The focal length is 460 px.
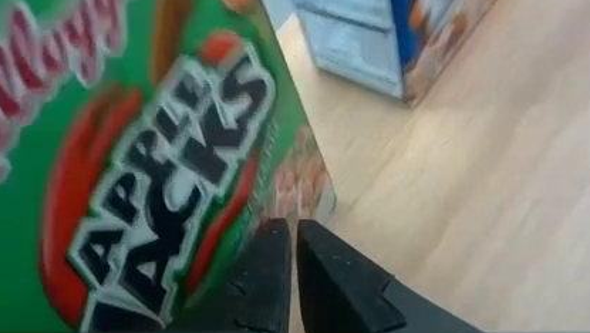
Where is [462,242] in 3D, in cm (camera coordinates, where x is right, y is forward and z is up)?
(4.5, 13.0, -2.1)

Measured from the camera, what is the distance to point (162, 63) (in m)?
0.072

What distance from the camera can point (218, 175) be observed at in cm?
9.2

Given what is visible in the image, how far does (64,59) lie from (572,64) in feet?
0.481

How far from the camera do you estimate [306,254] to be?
0.090 m

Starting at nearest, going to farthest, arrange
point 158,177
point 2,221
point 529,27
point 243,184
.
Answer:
point 2,221
point 158,177
point 243,184
point 529,27

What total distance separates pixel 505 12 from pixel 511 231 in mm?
80

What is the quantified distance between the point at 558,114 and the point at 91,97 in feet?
0.430

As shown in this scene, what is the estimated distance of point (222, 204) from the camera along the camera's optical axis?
0.313ft

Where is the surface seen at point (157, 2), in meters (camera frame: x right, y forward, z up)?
(-0.021, 0.068, 0.025)

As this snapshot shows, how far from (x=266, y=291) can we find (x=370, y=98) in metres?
0.104

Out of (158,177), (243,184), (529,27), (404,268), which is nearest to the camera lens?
(158,177)

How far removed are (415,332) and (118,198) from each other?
0.158 ft

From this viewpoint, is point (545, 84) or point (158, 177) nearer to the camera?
point (158, 177)

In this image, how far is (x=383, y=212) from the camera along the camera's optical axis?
14.0 centimetres

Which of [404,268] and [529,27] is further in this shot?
[529,27]

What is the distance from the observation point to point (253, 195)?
0.342 ft

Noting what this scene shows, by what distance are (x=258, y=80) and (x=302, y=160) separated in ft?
0.100

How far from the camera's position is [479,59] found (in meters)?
0.158

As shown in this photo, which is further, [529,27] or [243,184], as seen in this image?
[529,27]

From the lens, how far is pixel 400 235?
135 millimetres

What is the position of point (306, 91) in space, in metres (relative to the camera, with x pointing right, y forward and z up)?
(0.004, 0.169, 0.027)

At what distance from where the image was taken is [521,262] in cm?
12.4
